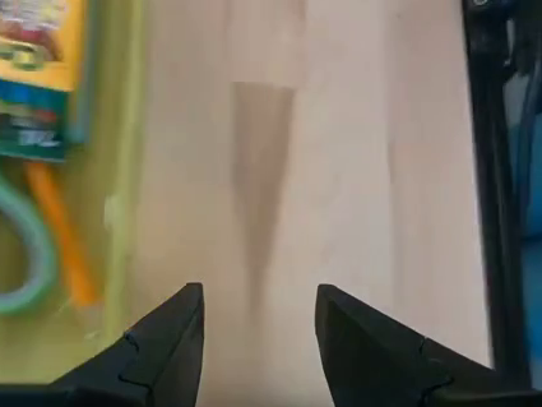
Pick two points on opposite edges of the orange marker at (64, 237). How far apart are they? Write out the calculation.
Physical span ~ 6.7 cm
Endpoints: (37, 163), (90, 305)
Span in pixels = sqrt((90 - 37)**2 + (305 - 163)**2) = 152 px
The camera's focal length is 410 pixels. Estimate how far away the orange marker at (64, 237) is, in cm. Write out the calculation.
Distance = focal length * physical span / span in pixels = 410 * 6.7 / 152 = 18.1 cm
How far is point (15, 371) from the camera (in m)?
0.180
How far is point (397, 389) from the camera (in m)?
0.066
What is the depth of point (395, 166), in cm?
23.1
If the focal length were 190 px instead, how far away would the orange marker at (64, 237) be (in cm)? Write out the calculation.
Distance = focal length * physical span / span in pixels = 190 * 6.7 / 152 = 8.4 cm
